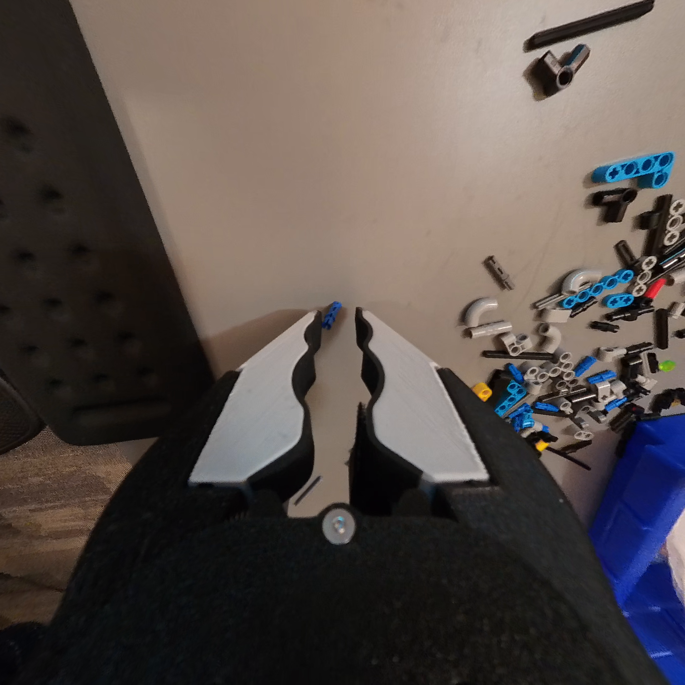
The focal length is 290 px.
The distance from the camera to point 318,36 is 4.5 in.
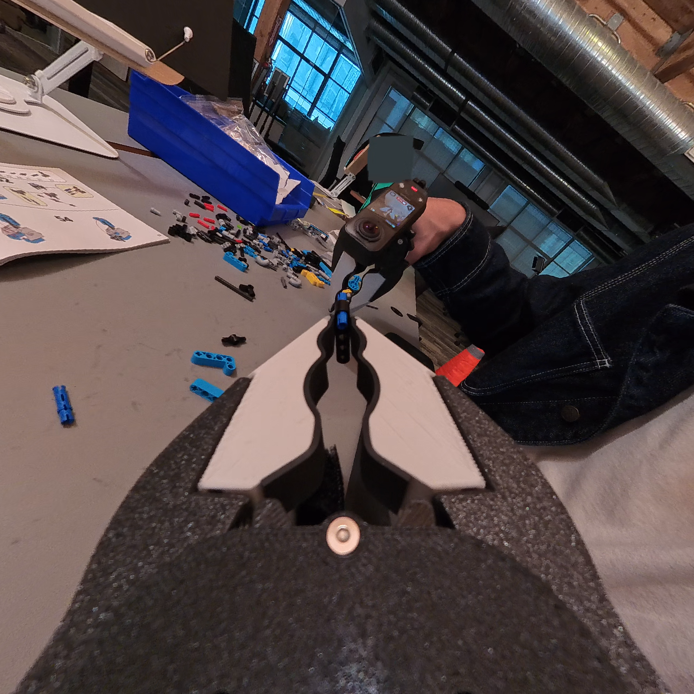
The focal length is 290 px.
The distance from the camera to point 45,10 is 10.6 in.
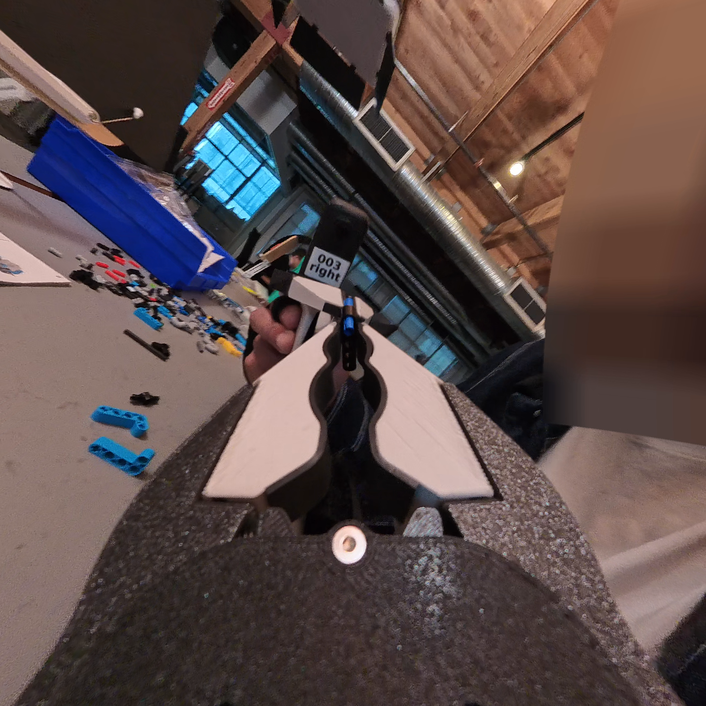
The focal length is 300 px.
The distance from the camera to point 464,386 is 17.0 in.
